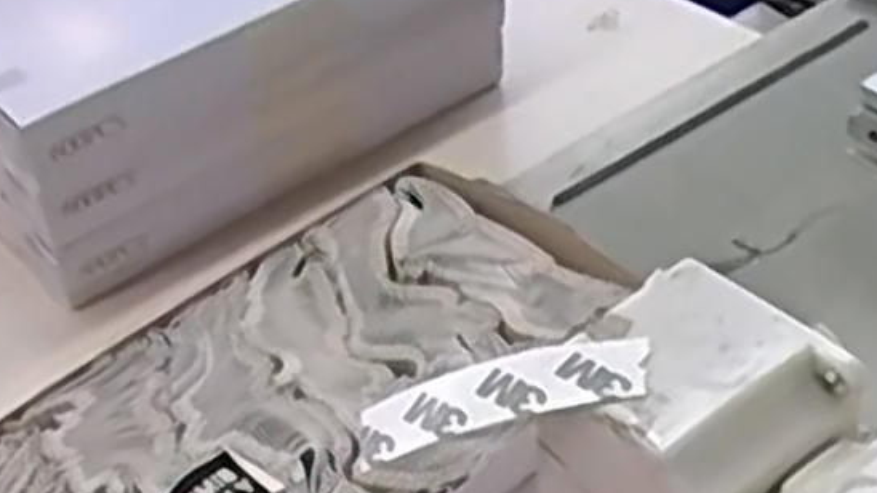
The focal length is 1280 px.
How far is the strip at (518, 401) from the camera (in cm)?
25.0
